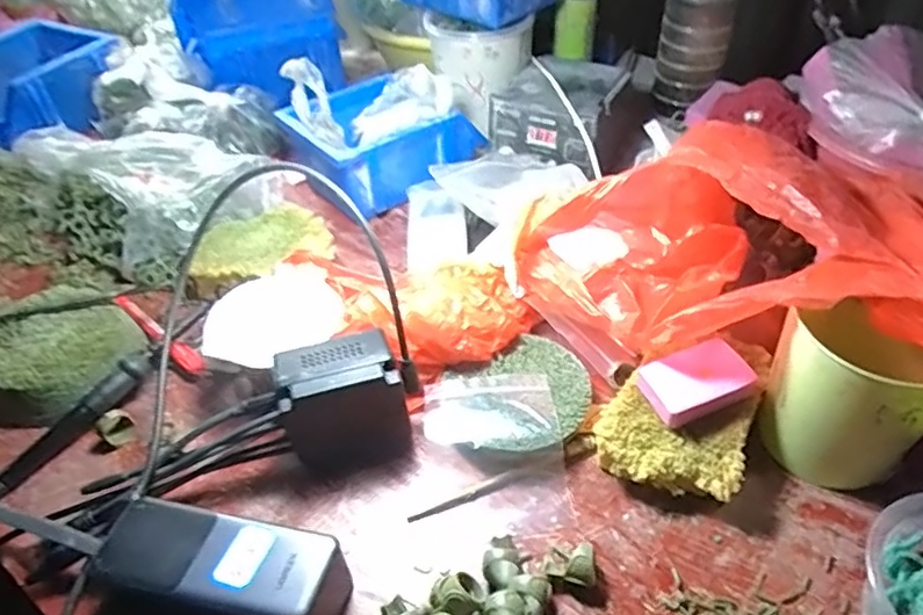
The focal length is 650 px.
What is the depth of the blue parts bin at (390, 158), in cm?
67.6
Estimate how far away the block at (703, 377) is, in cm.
43.8
